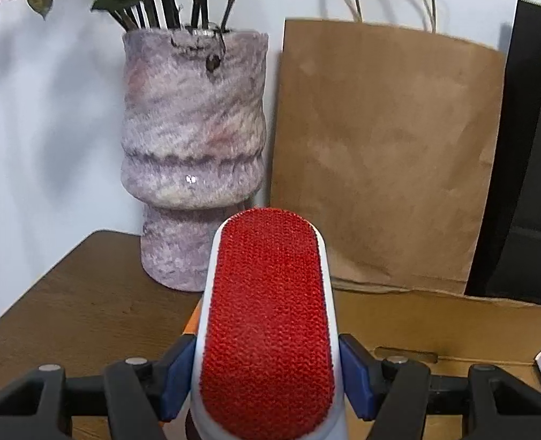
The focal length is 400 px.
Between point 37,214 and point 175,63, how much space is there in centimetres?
38.4

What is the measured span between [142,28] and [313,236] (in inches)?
8.42

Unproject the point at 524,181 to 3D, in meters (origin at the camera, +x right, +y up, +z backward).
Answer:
(0.201, 0.033, -0.269)

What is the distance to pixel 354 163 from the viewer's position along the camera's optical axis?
341mm

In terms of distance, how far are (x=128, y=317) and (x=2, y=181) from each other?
36.7cm

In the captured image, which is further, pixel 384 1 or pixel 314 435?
pixel 384 1

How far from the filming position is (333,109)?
0.338 m

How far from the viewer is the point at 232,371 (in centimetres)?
12.3

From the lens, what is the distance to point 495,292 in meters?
0.307

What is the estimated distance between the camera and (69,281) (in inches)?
14.52

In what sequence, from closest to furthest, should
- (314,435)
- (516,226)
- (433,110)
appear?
(314,435)
(516,226)
(433,110)

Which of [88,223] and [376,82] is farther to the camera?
[88,223]

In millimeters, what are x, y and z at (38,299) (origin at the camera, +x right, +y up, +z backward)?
(-225, -74, -336)

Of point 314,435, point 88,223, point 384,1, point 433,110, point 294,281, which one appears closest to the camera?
point 314,435

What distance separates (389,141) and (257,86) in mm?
119

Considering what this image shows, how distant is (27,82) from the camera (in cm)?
43.9

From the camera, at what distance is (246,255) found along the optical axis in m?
0.166

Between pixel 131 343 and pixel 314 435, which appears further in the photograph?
pixel 131 343

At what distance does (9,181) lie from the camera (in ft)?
1.671

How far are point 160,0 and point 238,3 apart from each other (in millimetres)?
111

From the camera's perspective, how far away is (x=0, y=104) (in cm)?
45.8

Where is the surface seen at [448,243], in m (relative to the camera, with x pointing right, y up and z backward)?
(0.159, -0.019, -0.333)

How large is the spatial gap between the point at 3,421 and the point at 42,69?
0.499 meters
